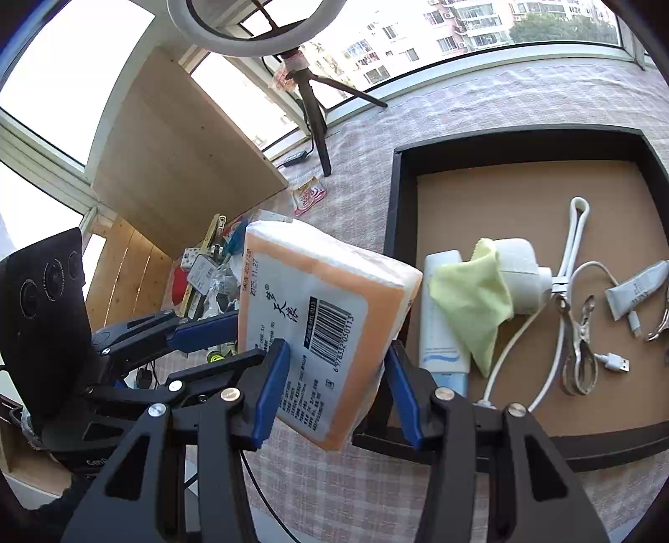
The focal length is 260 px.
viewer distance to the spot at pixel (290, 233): 4.6 inches
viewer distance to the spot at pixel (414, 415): 2.8 inches
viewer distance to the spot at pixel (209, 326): 5.7 inches
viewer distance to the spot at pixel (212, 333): 5.7 inches
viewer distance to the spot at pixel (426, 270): 9.2 inches
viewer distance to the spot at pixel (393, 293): 3.7 inches
